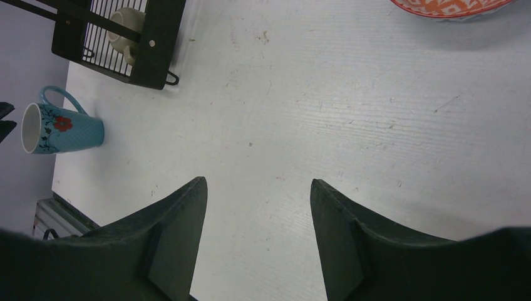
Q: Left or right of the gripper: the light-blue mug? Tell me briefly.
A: It's left for the light-blue mug.
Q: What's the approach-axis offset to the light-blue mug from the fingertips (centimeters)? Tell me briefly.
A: Approx. 22 cm.
